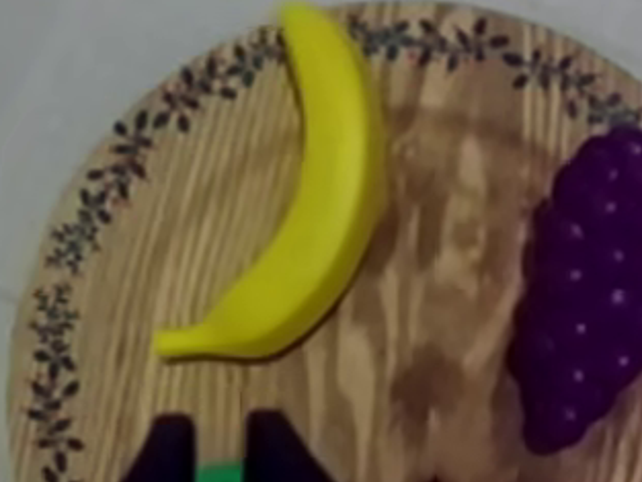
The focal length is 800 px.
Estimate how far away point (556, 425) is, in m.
0.267
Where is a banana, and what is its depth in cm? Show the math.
Pixel: (275, 302)
Opposite edges: (236, 358), (354, 47)
Span in the image = √((354 − 236)² + (358 − 47)²) = 333 px
Real span ≈ 13.6 cm
Distance = focal length × real span ÷ span in the image = 800 × 13.6 ÷ 333 = 32.7 cm
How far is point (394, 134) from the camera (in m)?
0.331
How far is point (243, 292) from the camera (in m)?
0.308
